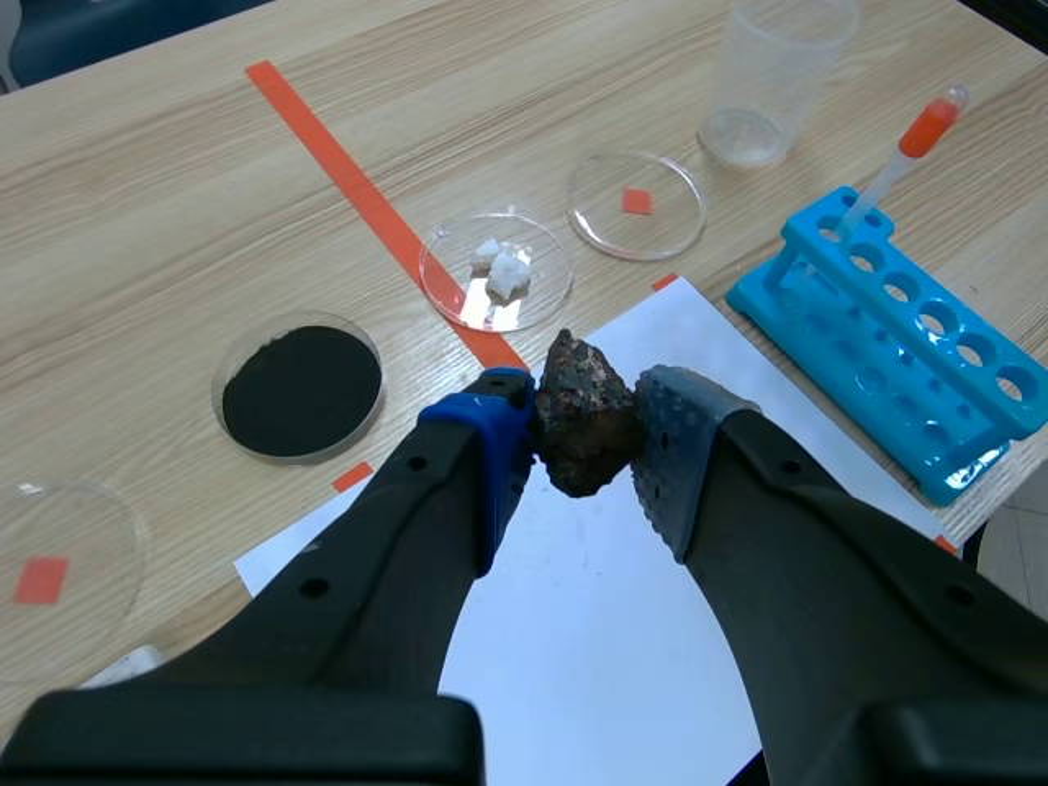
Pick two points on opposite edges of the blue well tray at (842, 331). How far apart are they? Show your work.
Real size ≈ 15.5 cm
Edges: (781, 234), (1004, 451)
Size in pixels = sqrt((1004 - 781)^2 + (451 - 234)^2) = 311 px
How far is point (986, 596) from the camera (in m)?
0.072
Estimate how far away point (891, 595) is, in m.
0.074
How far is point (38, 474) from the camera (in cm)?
31.8
